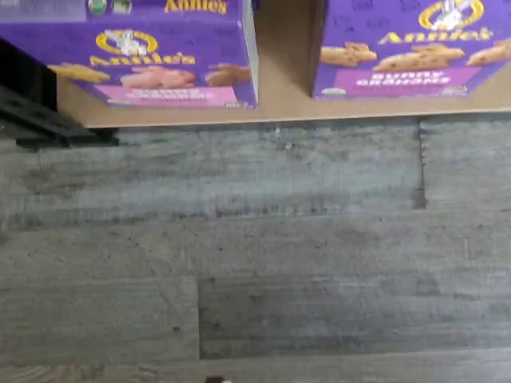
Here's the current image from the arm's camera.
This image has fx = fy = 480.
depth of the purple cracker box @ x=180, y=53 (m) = 0.296
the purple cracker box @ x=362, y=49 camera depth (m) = 0.317
